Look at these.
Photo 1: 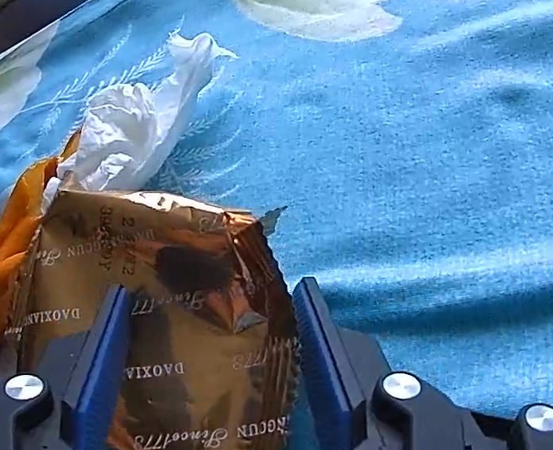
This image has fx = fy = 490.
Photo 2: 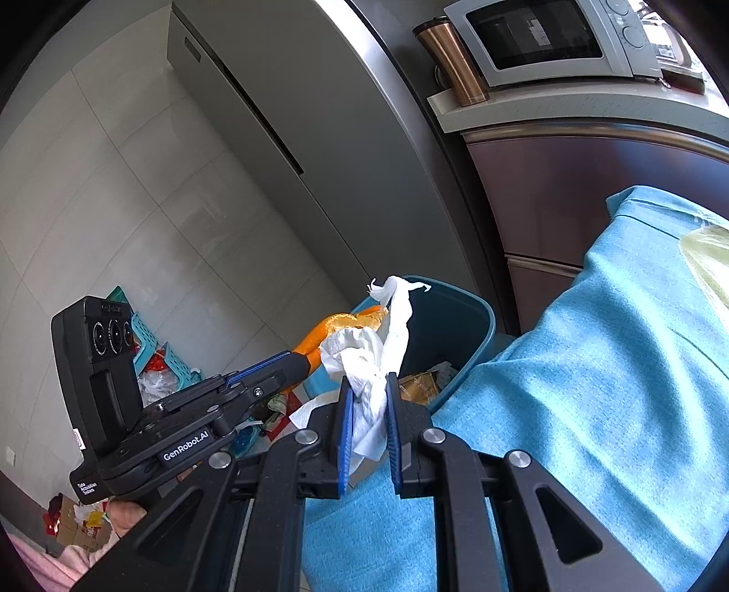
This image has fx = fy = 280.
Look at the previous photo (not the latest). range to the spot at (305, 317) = 11 centimeters
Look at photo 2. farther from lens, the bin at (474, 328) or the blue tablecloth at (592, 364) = the bin
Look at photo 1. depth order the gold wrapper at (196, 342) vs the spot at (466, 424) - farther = the gold wrapper at (196, 342)
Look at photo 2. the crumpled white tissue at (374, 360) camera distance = 12 centimeters
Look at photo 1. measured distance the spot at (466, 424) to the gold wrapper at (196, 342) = 6 centimeters
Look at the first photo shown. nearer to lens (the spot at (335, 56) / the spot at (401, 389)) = the spot at (401, 389)
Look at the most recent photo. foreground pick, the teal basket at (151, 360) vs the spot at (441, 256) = the spot at (441, 256)
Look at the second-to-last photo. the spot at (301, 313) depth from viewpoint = 11 centimeters
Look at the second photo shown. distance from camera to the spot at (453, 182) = 54 centimeters
